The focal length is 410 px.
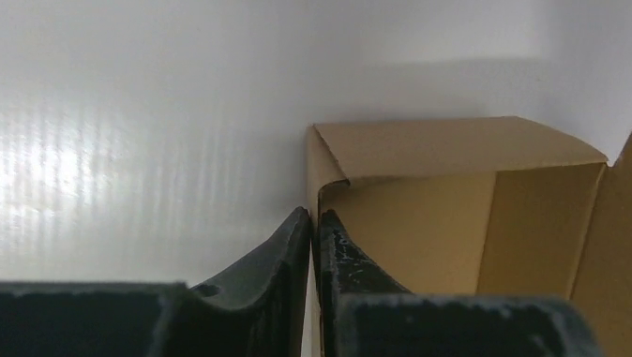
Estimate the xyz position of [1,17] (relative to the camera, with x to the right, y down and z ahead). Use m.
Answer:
(-0.093, -0.048, 0.120)

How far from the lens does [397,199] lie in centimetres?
17.9

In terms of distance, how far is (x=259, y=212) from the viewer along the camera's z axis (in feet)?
0.55

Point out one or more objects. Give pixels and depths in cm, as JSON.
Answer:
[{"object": "paper box", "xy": [459, 212], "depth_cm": 18.9}]

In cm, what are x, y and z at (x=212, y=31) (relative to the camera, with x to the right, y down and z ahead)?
(-3.5, -4.9, 13.5)

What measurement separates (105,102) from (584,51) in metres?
0.20

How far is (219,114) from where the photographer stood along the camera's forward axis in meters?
0.15

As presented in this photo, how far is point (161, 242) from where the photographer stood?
0.16 m

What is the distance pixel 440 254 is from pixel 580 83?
10.4cm

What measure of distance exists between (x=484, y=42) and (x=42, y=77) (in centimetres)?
16.0

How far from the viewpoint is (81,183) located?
0.473ft

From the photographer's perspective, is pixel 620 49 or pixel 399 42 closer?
pixel 399 42

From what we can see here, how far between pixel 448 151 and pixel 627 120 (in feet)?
0.42

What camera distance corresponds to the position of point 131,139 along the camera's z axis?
14.3 centimetres

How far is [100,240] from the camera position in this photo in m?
0.15

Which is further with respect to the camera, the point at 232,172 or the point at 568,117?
the point at 568,117

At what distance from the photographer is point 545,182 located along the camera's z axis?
0.519 feet

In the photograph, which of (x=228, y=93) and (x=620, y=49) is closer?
(x=228, y=93)
